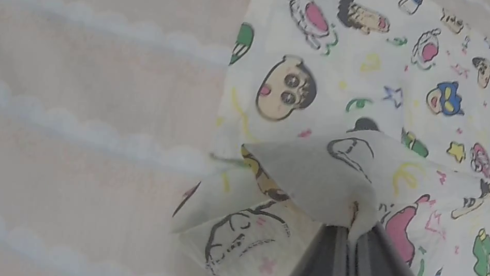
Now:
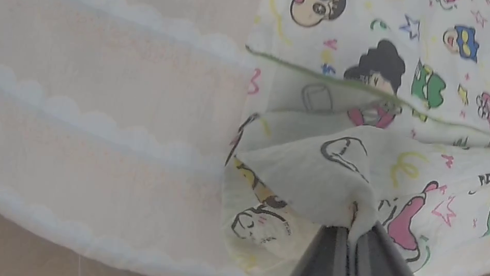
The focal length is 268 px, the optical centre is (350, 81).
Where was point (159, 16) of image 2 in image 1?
[115, 132]
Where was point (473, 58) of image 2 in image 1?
[459, 113]
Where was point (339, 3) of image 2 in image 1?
[309, 88]
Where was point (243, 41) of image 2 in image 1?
[212, 150]
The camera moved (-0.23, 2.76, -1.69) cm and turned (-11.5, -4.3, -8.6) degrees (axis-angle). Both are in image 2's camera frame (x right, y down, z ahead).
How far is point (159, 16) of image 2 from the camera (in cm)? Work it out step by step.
Same point in image 1: (115, 132)
Lens distortion: too large to triangulate
Depth: about 15.8 cm
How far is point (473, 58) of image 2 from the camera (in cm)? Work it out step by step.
Same point in image 1: (459, 113)
Lens distortion: too large to triangulate
Depth: about 29.0 cm
